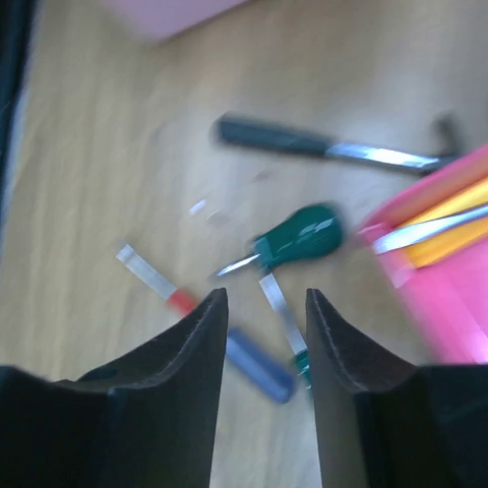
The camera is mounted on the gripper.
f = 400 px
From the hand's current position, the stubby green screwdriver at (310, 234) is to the right.
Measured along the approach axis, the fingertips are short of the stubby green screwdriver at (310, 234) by 8.0 centimetres.
